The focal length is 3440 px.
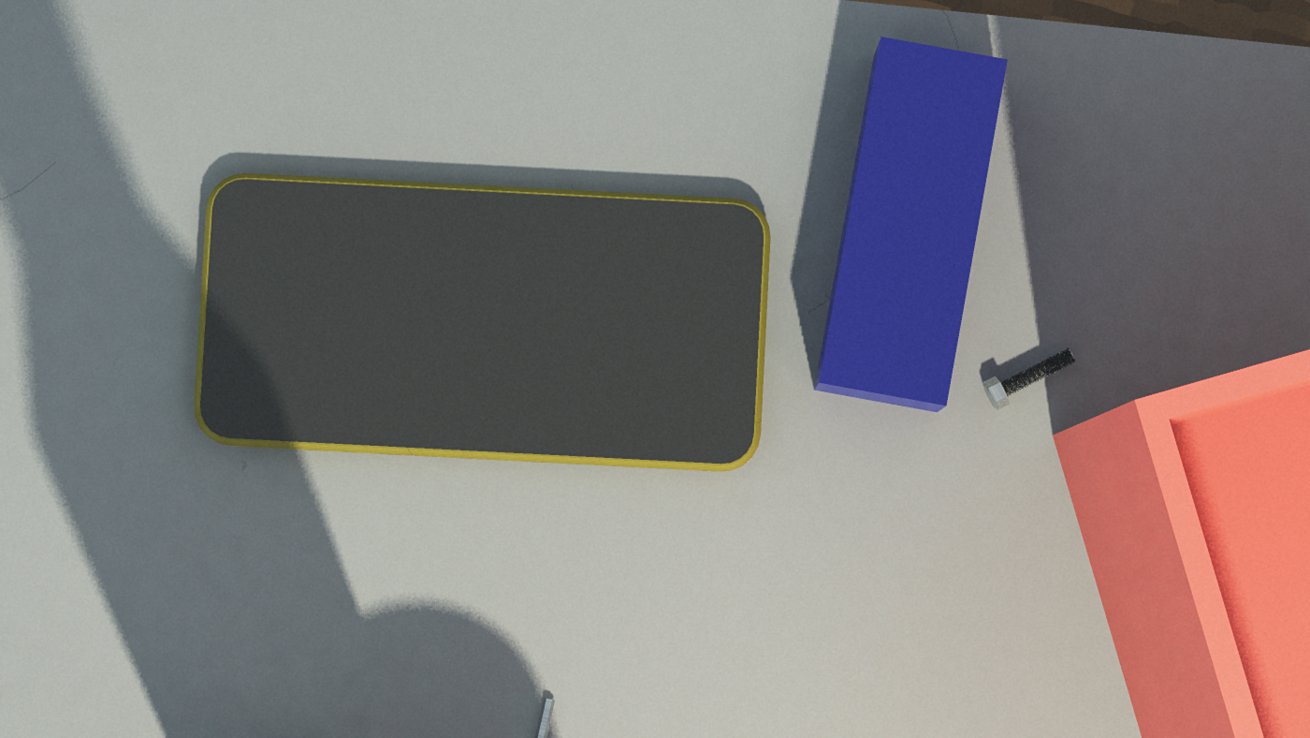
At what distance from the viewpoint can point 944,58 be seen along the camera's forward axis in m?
0.956

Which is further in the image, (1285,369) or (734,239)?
(734,239)

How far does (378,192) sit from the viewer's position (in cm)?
97.8

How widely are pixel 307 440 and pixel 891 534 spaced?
0.168 m

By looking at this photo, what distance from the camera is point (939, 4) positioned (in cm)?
188.4

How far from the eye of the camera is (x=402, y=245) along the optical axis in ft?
3.205

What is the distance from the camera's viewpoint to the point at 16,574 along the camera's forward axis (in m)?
0.979

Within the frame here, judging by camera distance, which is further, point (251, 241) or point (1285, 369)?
point (251, 241)

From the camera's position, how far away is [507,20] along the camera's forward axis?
38.96 inches

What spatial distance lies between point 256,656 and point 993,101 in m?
0.260

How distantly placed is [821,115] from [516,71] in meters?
0.089

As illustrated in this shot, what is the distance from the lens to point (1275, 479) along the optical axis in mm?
977

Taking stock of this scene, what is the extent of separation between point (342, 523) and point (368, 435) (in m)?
0.027

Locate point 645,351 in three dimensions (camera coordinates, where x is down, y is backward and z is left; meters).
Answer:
(-0.005, -0.975, 0.003)

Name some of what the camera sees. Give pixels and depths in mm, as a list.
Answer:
- bolt [1025,378]: 977 mm
- block [910,225]: 953 mm

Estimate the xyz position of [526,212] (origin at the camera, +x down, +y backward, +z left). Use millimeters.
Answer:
(-45, -977, 37)

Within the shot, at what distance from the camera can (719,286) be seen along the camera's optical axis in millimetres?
976
